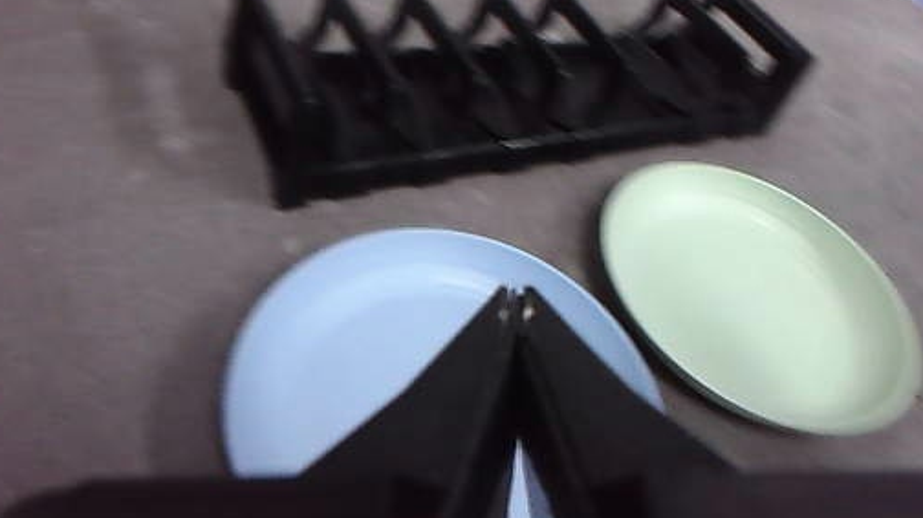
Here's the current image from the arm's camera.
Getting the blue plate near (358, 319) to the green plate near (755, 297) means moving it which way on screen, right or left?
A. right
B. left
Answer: A
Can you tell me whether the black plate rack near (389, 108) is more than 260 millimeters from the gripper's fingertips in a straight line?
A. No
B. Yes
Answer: B
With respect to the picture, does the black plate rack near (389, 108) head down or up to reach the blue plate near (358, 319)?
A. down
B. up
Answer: A
